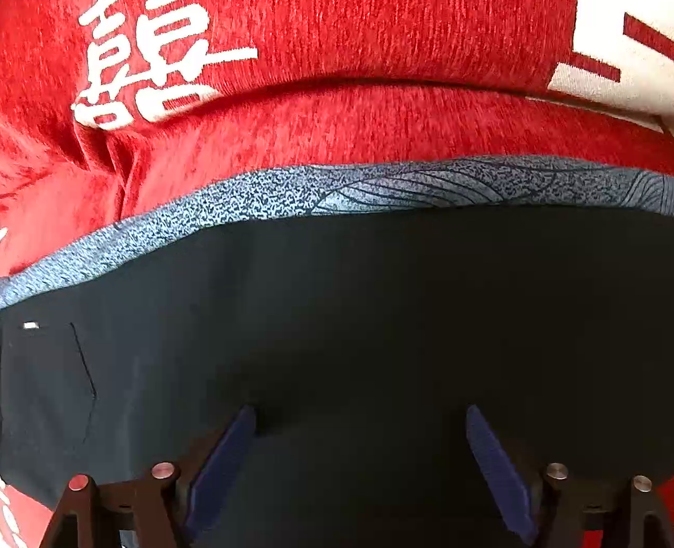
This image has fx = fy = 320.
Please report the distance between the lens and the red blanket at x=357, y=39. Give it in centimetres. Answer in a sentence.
In camera coordinates, the red blanket at x=357, y=39 has a depth of 14.8 centimetres.
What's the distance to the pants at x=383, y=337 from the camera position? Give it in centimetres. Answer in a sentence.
In camera coordinates, the pants at x=383, y=337 has a depth of 12.1 centimetres.
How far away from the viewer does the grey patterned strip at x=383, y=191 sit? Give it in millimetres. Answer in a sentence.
Looking through the camera, the grey patterned strip at x=383, y=191 is about 143 millimetres away.
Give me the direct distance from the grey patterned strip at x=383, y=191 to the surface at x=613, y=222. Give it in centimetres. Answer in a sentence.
The distance separating the grey patterned strip at x=383, y=191 and the surface at x=613, y=222 is roughly 12.6 centimetres.
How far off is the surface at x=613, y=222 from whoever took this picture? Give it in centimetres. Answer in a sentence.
Along the camera's viewing axis, the surface at x=613, y=222 is 12.5 centimetres out.
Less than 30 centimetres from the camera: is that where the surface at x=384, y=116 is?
Yes
